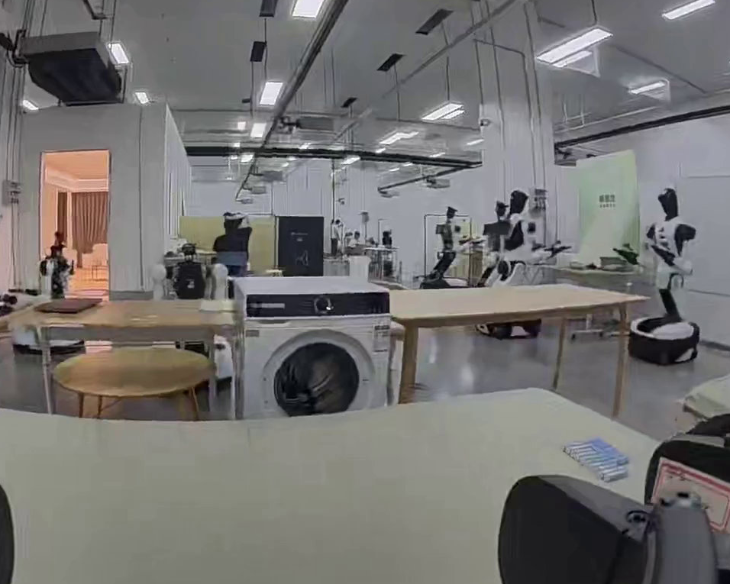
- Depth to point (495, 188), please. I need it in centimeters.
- About 692.2 cm.
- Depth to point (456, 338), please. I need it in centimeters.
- About 478.1 cm.
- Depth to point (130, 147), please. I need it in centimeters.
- About 541.8 cm.
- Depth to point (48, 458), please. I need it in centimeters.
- About 71.0 cm.
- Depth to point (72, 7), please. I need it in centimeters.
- About 501.9 cm.
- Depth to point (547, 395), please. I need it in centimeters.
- About 136.4 cm.
